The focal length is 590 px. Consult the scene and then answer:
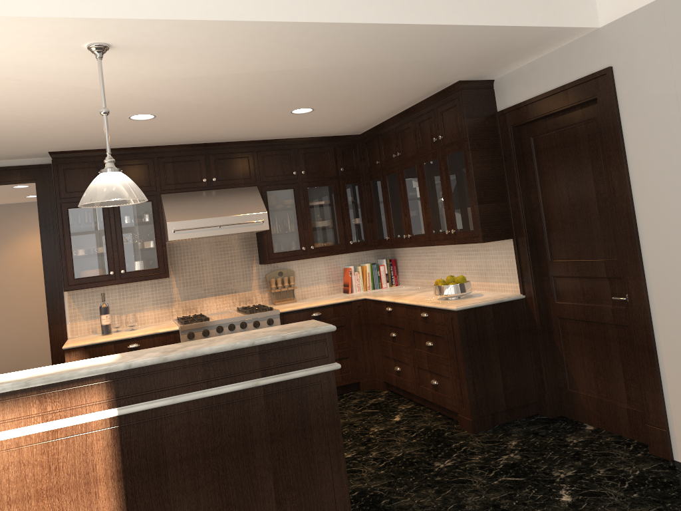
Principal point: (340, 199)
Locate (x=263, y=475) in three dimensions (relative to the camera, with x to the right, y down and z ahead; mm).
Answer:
(-353, 1264, 2696)

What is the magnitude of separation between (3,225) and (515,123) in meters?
7.42

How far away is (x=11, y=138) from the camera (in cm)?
456

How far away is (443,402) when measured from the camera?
461 cm

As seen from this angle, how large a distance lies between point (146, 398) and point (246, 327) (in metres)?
2.81

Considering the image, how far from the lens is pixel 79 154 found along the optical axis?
5344 mm

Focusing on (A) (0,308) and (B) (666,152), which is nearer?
(B) (666,152)

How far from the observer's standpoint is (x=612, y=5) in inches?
138

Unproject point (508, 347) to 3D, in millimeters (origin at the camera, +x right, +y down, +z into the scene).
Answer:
(1263, 1110, 4418)

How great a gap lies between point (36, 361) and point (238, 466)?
7.03 meters

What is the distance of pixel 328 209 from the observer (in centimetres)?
615

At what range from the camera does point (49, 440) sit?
2401 mm

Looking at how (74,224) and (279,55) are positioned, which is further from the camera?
(74,224)

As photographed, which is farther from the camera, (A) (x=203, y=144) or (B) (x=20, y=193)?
(B) (x=20, y=193)

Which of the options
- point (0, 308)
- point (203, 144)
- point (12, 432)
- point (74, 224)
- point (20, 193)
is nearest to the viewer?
point (12, 432)

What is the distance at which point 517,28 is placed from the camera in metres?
3.43

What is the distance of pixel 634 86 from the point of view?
134 inches

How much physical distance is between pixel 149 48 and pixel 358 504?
2.75 meters

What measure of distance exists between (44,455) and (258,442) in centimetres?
89

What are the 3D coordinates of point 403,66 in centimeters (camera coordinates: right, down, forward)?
(42, -89, 393)

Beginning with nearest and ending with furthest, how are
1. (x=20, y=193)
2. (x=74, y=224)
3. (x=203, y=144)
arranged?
(x=74, y=224), (x=203, y=144), (x=20, y=193)

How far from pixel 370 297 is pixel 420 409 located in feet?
3.88

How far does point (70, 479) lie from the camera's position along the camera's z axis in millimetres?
2421
